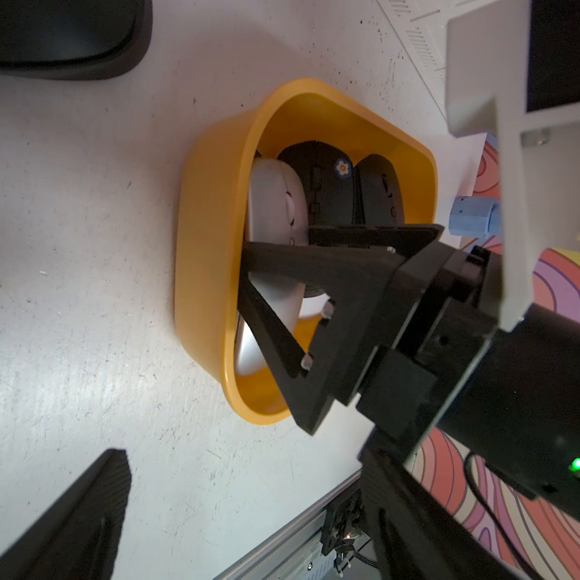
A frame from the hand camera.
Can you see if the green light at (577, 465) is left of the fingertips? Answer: No.
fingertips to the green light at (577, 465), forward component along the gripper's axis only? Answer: It's 0.7 centimeters.
